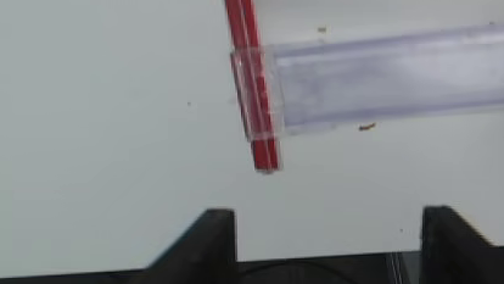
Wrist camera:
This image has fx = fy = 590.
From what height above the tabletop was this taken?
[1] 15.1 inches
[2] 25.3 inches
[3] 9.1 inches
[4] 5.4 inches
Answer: [3] 9.1 inches
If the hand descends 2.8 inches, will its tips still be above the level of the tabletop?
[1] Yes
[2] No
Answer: [1] Yes
